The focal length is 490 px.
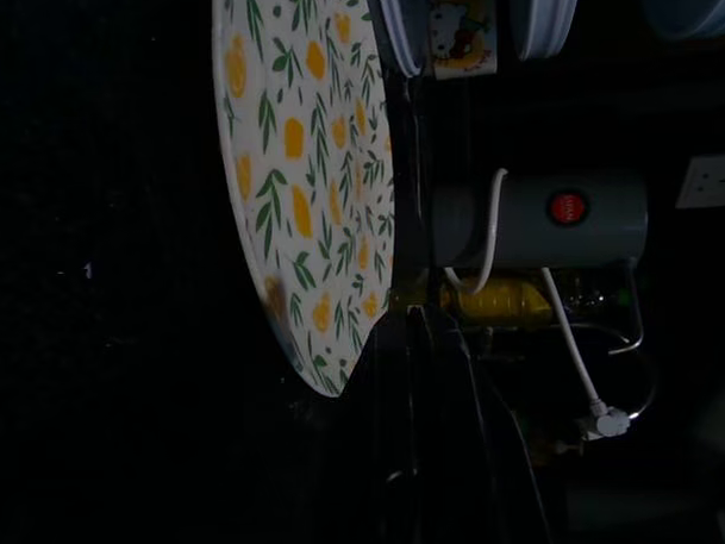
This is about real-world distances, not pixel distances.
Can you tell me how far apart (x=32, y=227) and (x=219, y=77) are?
47 mm

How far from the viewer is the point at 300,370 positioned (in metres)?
0.142

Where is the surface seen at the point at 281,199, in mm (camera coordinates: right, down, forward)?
(-26, -23, 155)

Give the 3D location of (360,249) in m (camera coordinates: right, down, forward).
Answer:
(-0.001, -0.012, 0.247)

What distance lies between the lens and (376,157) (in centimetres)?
27.5

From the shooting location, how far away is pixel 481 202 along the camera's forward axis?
0.543 meters

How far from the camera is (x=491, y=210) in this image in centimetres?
52.9

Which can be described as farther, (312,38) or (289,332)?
(312,38)

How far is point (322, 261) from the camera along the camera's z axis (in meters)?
0.195

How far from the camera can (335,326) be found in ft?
0.679

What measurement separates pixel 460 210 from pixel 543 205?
90mm

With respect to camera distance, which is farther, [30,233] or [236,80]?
[236,80]

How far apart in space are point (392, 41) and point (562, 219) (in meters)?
0.306

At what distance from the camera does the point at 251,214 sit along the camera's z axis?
0.422 feet

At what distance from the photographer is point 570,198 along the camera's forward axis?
0.518 meters

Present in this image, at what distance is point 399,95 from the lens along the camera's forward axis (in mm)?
382

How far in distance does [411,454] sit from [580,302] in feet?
2.096

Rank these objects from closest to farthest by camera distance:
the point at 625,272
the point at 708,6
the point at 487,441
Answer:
the point at 487,441 < the point at 708,6 < the point at 625,272

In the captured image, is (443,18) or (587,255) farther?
(587,255)

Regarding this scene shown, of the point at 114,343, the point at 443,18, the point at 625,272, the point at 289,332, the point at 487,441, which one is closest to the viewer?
the point at 487,441

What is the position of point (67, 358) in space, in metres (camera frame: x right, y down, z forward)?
(-0.051, 0.015, 0.084)

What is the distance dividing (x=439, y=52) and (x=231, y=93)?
35.9cm

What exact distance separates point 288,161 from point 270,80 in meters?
0.026
